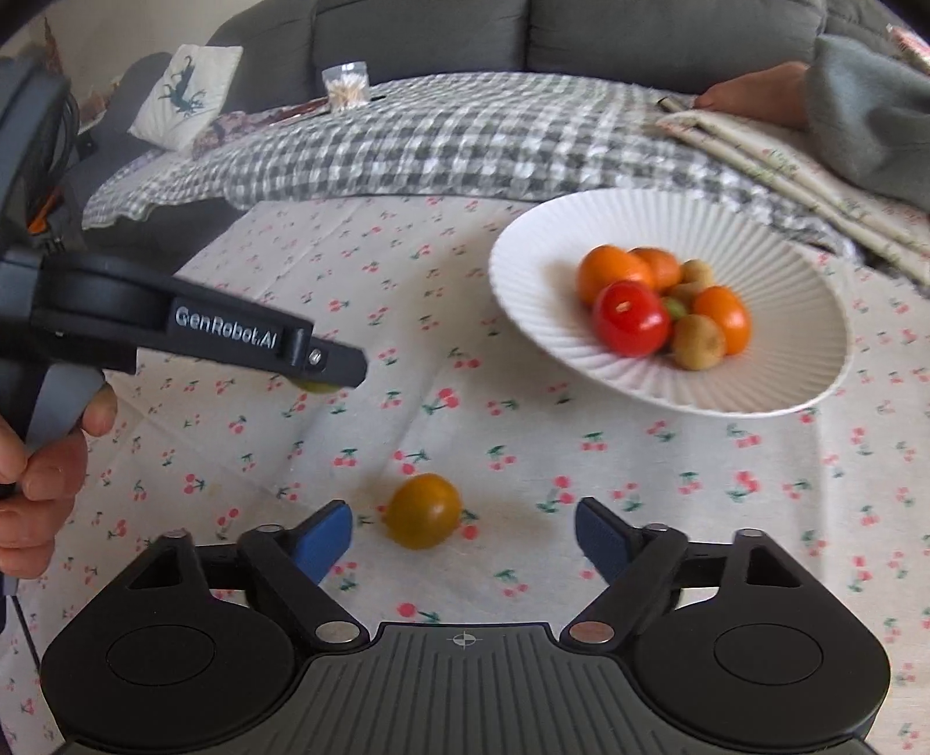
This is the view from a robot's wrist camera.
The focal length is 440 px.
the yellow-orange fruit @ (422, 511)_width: 2.9cm.
